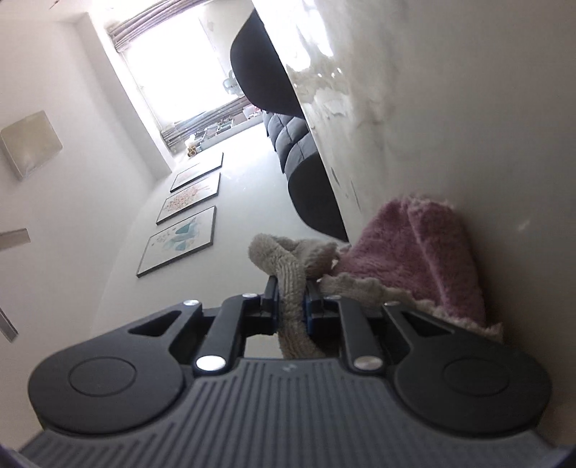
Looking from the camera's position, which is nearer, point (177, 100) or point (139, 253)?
point (139, 253)

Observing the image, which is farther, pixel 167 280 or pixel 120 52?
pixel 120 52

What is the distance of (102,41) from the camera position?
234.6cm

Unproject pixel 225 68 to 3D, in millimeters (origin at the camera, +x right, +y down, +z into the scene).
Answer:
(-1021, -2483, 3723)

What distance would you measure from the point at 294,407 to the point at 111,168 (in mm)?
3331

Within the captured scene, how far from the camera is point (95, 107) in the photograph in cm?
250.5

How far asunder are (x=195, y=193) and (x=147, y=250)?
0.839 meters

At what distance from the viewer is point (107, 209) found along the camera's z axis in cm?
226.3

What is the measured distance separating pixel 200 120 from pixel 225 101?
523mm

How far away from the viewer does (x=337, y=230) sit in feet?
4.046

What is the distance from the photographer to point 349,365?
0.057 metres

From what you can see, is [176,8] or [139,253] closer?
[139,253]

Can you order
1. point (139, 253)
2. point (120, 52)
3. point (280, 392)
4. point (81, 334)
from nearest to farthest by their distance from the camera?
point (280, 392), point (81, 334), point (139, 253), point (120, 52)

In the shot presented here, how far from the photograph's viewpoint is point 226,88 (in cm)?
330.4

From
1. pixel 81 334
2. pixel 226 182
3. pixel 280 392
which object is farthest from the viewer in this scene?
pixel 226 182

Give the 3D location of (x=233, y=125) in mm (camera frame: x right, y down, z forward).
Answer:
(-845, -1470, 3844)

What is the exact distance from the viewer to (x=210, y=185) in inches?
102.71

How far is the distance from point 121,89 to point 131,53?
986mm

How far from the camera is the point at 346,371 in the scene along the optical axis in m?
0.056

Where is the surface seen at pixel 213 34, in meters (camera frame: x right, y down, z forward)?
(-1.191, -2.955, 3.339)

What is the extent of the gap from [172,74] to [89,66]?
1432mm

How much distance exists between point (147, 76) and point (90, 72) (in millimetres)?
1136

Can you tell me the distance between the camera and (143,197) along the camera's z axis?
3.127 m
